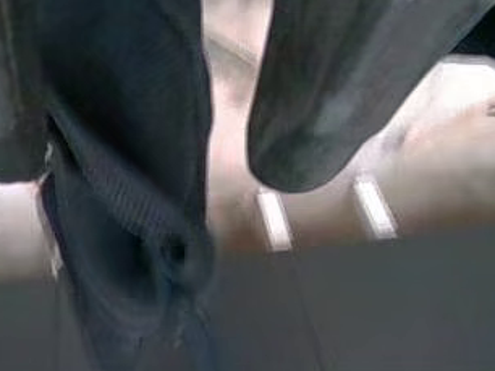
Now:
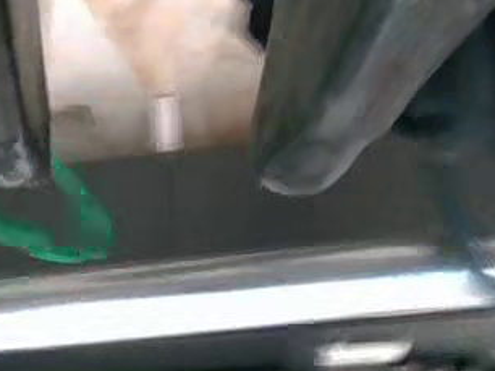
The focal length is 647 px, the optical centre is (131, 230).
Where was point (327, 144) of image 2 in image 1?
on the gripper
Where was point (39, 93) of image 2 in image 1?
on the gripper
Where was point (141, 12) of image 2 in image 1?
hidden
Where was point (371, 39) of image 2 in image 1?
on the gripper
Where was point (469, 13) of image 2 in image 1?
on the gripper
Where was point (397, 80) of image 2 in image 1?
on the gripper
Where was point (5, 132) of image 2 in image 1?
on the gripper
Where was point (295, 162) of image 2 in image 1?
on the gripper
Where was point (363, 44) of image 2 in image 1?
on the gripper
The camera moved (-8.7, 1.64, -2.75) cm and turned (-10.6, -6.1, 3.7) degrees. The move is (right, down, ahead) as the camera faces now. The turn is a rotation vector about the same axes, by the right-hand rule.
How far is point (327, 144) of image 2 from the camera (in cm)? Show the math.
In image 1: it moves with the camera, so can't triangulate
Depth by eye ≈ 8.3 cm
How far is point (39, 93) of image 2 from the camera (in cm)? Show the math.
In image 1: it moves with the camera, so can't triangulate
Depth by eye ≈ 8.7 cm
